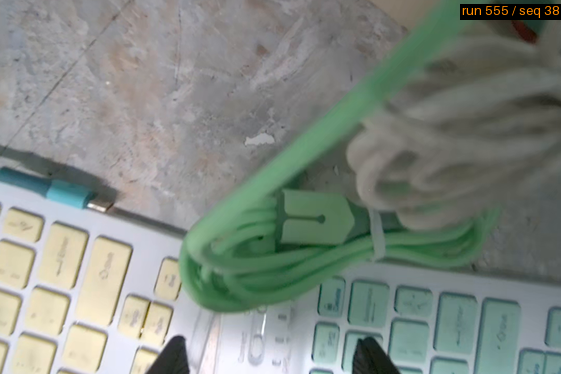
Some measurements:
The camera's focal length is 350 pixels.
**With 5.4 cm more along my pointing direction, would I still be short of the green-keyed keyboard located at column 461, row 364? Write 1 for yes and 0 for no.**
0

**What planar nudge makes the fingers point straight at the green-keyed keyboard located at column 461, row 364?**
7.4 cm to the right and 3.8 cm down

